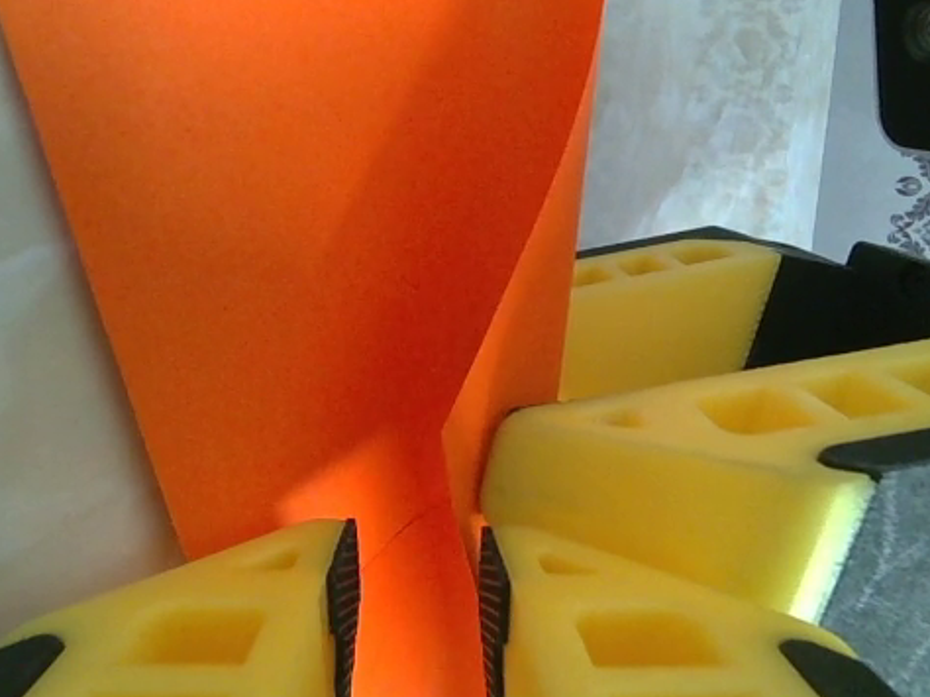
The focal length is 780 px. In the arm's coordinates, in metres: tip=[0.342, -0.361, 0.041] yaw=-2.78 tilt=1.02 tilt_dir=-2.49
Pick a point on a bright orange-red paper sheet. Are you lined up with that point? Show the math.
Bright orange-red paper sheet: pixel (299, 24)
Going straight down, the gripper lands at: (312, 519)
Offset right in the image ≈ 0.002 m
Offset up in the image ≈ 0.064 m
Image right, in the arm's axes = (cos(yaw), sin(yaw)) = (cos(-2.78), sin(-2.78)) = (-0.935, -0.354)
Image up, in the arm's axes = (-sin(yaw), cos(yaw)) = (0.354, -0.935)
Move = offset right · image right + offset up · image up = 0.002 · (-0.935, -0.354) + 0.064 · (0.354, -0.935) = (0.021, -0.061) m
Goal = tip + move = (0.342, -0.361) + (0.021, -0.061) = (0.363, -0.422) m
Length of the move = √(0.021² + (-0.061)²) = 0.065 m
Lined up (within 0.02 m)? 0.065 ≥ 0.02, so no
